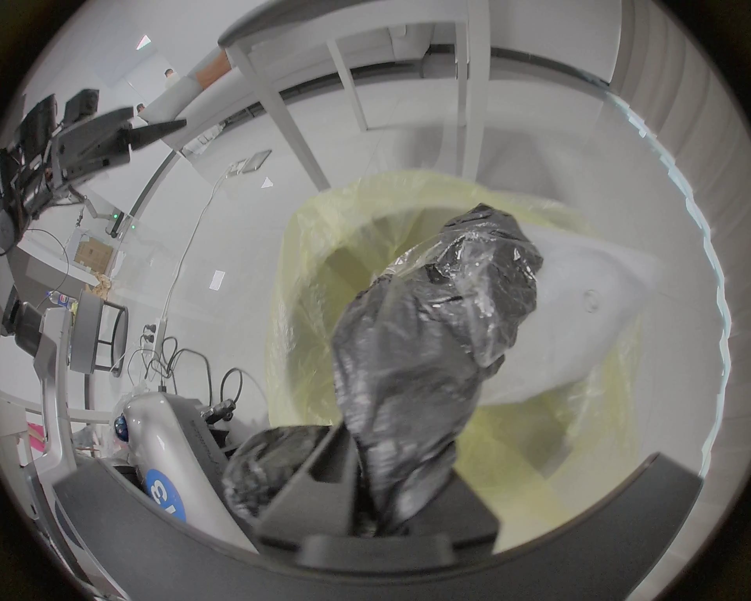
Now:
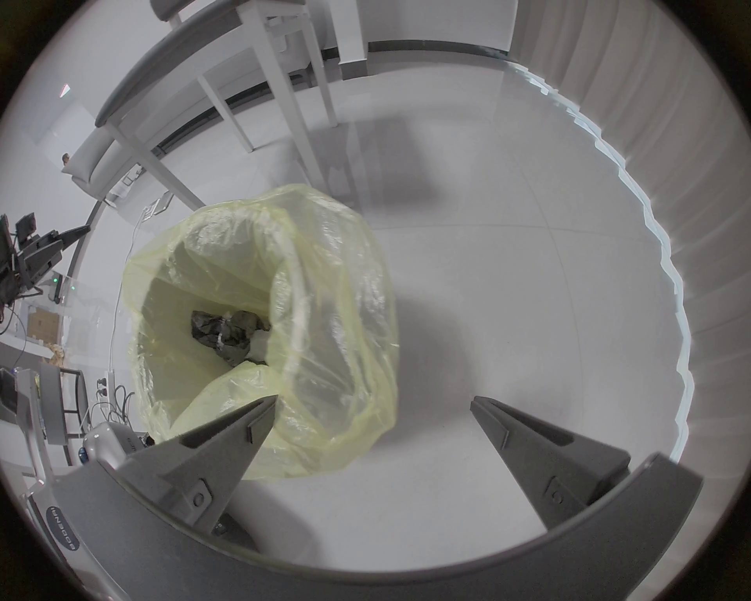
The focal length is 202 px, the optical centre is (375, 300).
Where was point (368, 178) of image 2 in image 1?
[506, 191]
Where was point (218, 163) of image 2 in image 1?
[323, 135]
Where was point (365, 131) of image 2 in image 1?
[495, 139]
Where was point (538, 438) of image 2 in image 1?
on the gripper
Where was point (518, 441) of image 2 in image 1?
on the gripper
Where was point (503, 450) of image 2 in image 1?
on the gripper
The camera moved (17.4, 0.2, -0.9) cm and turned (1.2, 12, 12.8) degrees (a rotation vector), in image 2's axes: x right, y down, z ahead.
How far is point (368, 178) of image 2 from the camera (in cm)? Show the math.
Match in image 1: (506, 191)
Lens distortion: too large to triangulate
Depth ≈ 45.3 cm
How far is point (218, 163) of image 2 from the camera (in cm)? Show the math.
Match in image 1: (323, 135)
Lens distortion: too large to triangulate
Depth ≈ 60.0 cm
